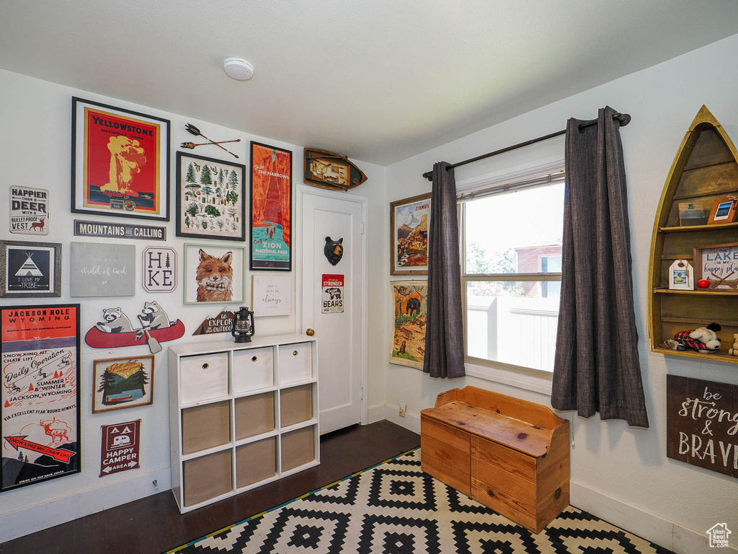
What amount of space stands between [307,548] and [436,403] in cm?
130

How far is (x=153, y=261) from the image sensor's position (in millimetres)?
2365

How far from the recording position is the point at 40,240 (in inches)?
80.3

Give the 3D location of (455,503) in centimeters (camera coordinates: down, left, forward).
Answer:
(138, -52, 221)

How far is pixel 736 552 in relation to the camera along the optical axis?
5.40 ft

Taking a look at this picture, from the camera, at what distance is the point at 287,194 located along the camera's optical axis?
2967 millimetres

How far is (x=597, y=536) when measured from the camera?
192 centimetres

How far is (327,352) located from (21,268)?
2.08m

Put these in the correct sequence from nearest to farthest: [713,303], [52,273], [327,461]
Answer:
[713,303], [52,273], [327,461]

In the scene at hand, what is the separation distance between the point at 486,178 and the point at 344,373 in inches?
79.9

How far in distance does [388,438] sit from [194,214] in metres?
2.35

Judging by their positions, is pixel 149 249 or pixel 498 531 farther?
pixel 149 249

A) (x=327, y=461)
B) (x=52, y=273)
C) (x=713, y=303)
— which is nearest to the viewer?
(x=713, y=303)

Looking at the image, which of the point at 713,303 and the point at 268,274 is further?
the point at 268,274

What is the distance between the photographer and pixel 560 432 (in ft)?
7.02

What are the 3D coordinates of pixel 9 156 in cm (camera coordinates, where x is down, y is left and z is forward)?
(-65, 194, 196)

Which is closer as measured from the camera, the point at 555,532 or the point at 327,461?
the point at 555,532

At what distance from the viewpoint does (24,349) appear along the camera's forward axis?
1.98m

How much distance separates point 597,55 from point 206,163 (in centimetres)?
243

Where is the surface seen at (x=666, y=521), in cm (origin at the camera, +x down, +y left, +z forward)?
(123, -150, 184)

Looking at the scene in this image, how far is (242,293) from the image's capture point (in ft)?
8.96

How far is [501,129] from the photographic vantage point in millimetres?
2619

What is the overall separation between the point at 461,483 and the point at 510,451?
505 millimetres
